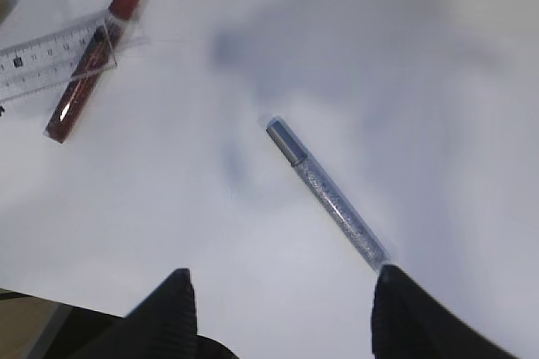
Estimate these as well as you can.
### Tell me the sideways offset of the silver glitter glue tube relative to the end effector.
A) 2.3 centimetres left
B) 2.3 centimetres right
B) 2.3 centimetres right

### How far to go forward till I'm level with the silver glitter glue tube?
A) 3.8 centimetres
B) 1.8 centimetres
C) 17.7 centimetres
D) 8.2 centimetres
C) 17.7 centimetres

